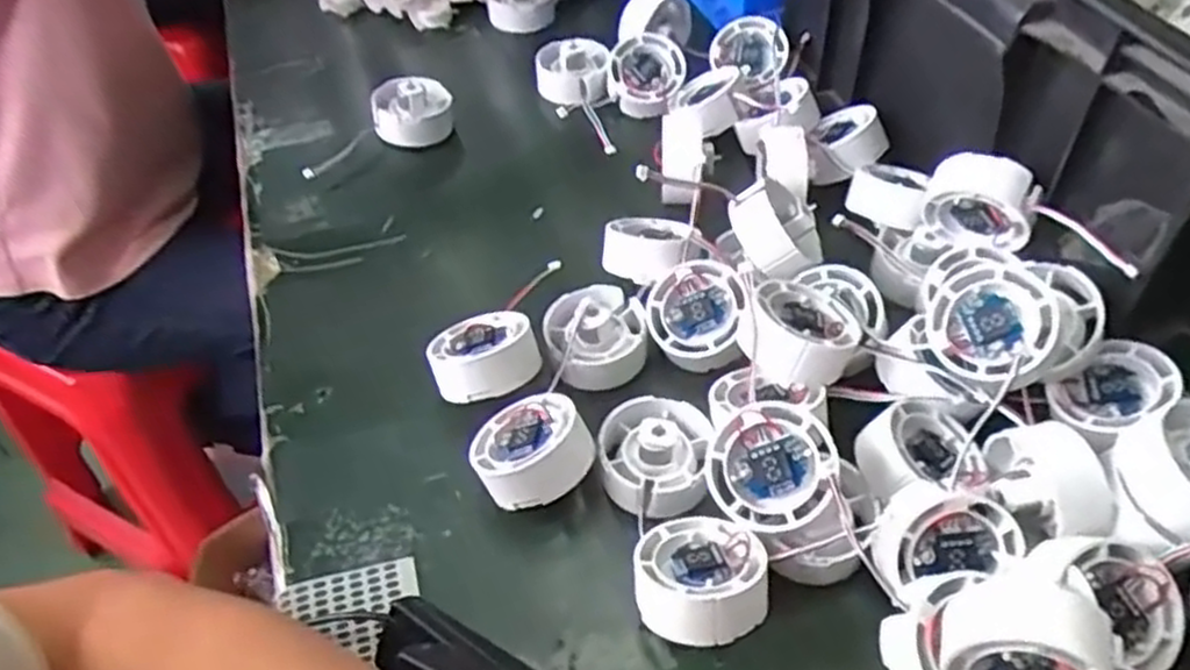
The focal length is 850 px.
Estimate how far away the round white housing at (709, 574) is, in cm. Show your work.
Edge pixels: (633, 582), (769, 582)
True span ≈ 5.6 cm
Span in the image = 769 − 633 = 136 px
Depth = focal length × true span / span in the image = 850 × 5.6 / 136 = 35.0 cm
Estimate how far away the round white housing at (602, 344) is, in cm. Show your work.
Edge pixels: (595, 284), (595, 391)
True span ≈ 5.8 cm
Span in the image = 391 − 284 = 107 px
Depth = focal length × true span / span in the image = 850 × 5.8 / 107 = 46.1 cm
